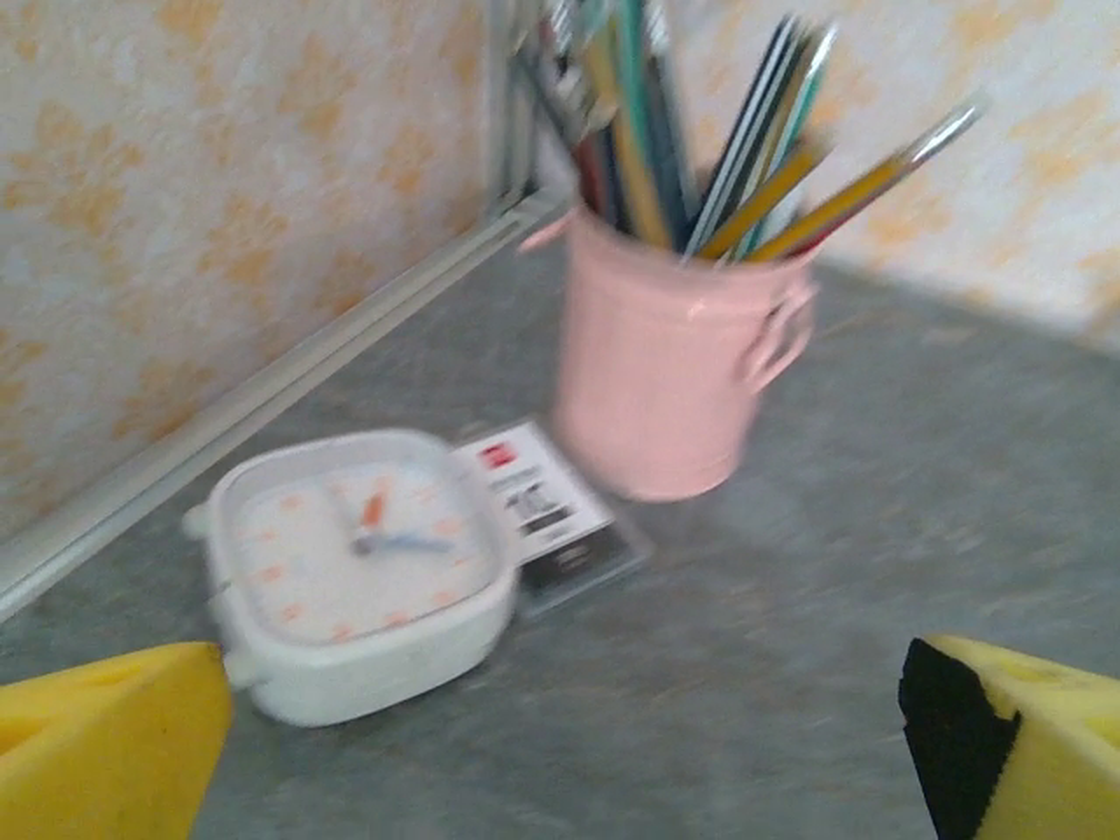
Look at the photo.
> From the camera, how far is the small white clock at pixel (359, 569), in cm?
Around 22.2 centimeters
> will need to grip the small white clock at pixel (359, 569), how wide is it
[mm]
Around 96 millimeters
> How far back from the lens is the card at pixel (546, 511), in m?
Around 0.276 meters
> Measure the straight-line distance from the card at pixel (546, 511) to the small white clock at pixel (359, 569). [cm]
Around 8.2 centimeters
